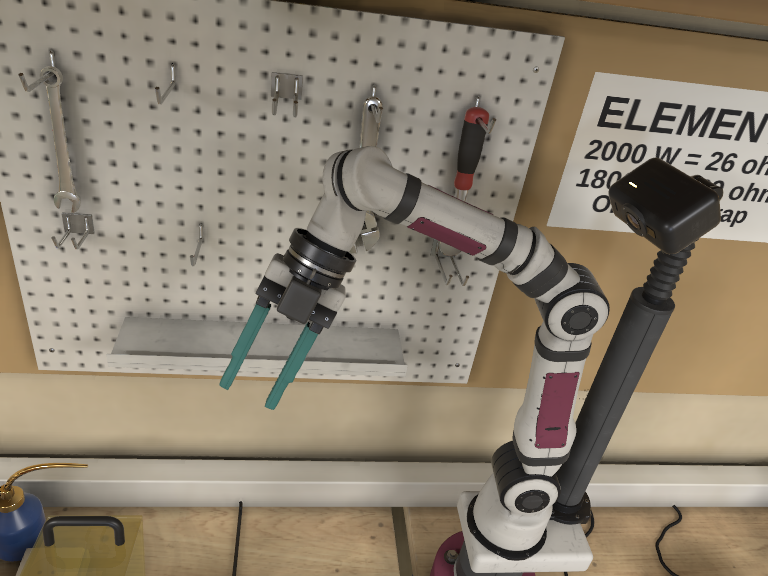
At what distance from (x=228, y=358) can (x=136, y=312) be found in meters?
0.168

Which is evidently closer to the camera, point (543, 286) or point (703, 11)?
point (703, 11)

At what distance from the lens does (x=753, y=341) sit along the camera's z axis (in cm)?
108.8

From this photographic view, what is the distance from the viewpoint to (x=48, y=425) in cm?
105.4

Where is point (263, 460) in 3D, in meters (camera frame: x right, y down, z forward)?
(-0.213, 0.305, 1.122)

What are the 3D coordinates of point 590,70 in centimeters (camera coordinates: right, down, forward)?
(25.7, -27.0, 78.8)

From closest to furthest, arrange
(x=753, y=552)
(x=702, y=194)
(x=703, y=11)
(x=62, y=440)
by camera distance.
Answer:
(x=703, y=11) → (x=702, y=194) → (x=62, y=440) → (x=753, y=552)

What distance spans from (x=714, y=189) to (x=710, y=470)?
2.603ft

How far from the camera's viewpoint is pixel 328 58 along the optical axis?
72.6cm

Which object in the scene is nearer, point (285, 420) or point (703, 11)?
point (703, 11)

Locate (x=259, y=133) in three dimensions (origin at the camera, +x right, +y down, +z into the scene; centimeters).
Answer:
(-15.1, -18.7, 76.9)

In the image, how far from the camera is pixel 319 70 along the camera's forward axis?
73.3 cm

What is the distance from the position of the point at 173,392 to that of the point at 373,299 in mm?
381

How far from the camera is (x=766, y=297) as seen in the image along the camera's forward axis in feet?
3.391

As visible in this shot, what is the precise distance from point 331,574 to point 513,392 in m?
0.432

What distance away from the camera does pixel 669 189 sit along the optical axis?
66.0 cm

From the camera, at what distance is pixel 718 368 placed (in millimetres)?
1118

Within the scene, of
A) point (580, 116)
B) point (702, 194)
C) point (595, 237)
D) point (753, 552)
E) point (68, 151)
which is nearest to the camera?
point (702, 194)

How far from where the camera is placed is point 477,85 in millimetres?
762

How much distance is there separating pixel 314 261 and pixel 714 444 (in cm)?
103.1

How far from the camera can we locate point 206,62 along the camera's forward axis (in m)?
0.716

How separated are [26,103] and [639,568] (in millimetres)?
1185

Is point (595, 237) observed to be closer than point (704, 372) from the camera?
Yes
